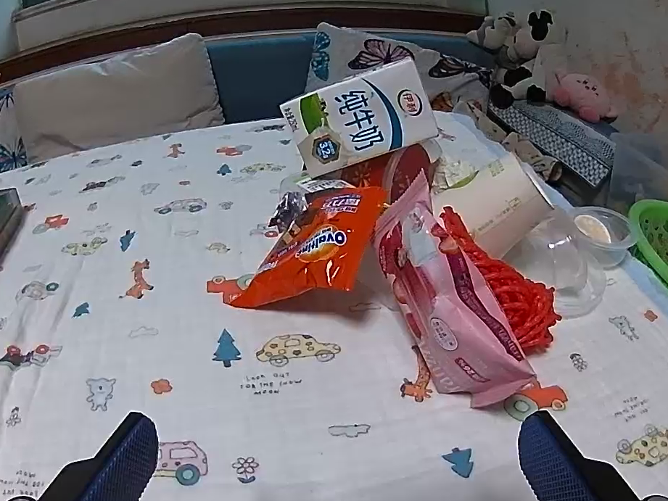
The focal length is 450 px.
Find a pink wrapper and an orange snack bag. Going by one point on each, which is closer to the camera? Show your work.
Pink wrapper: at (450, 309), depth: about 21.5 cm
Orange snack bag: at (325, 243), depth: about 27.3 cm
Comparison: 21.5 < 27.3
Closer to the camera: pink wrapper
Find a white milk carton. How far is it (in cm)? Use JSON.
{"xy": [377, 112], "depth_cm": 31.1}
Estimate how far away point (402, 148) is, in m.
0.330
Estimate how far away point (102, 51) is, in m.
1.266
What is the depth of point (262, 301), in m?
0.303
